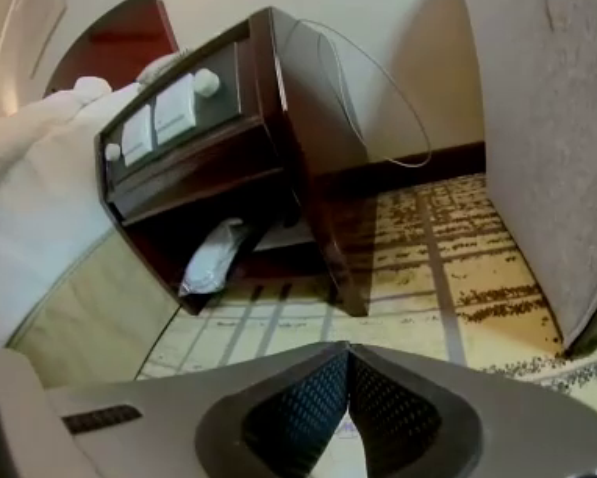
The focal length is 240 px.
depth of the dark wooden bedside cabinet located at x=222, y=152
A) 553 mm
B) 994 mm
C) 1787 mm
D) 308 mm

D

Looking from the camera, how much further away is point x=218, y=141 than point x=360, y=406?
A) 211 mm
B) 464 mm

A

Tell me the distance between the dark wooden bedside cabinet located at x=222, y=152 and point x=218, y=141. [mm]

16 mm

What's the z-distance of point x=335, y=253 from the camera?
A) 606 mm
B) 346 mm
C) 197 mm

B

